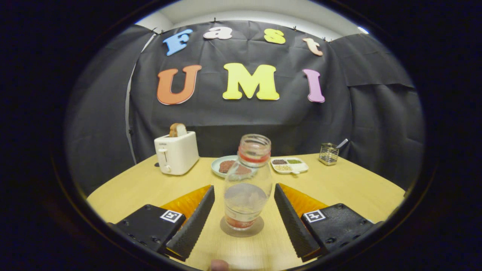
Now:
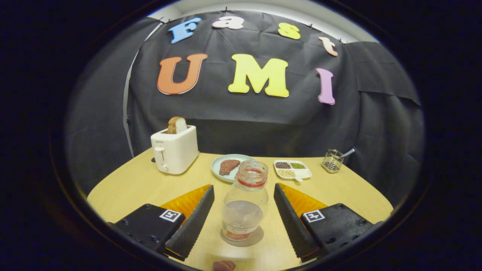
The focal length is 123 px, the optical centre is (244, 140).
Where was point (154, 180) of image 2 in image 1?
[157, 180]
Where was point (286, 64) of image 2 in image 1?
[274, 68]
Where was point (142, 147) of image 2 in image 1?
[145, 155]
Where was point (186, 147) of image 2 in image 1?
[187, 150]
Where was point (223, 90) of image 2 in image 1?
[218, 97]
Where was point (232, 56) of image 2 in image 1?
[224, 66]
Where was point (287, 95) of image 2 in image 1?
[277, 97]
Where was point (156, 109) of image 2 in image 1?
[157, 119]
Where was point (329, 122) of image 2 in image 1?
[321, 119]
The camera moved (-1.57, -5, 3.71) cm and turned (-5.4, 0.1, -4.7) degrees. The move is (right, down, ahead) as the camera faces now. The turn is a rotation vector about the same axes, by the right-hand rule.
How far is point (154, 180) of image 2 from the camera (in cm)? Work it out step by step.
Same point in image 1: (157, 180)
Lens distortion: too large to triangulate
Depth ≈ 33.3 cm
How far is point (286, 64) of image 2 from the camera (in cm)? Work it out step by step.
Same point in image 1: (274, 68)
Lens distortion: too large to triangulate
Depth ≈ 59.6 cm
